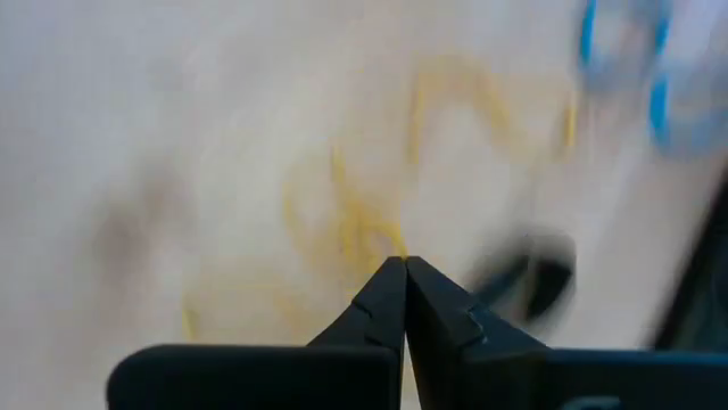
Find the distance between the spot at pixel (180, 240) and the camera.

14.8 centimetres

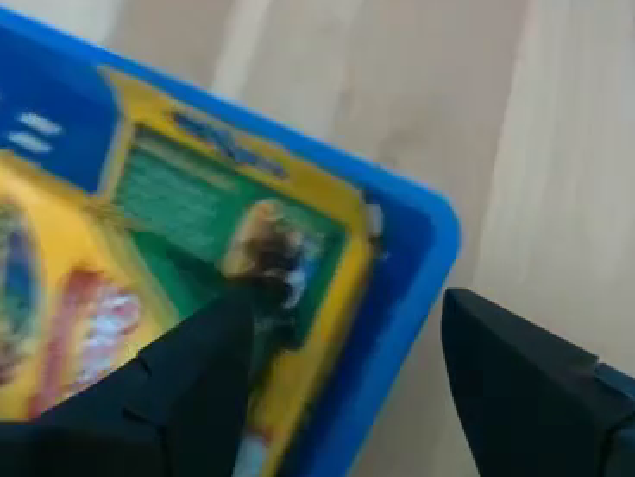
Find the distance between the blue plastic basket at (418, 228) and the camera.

10.4 centimetres

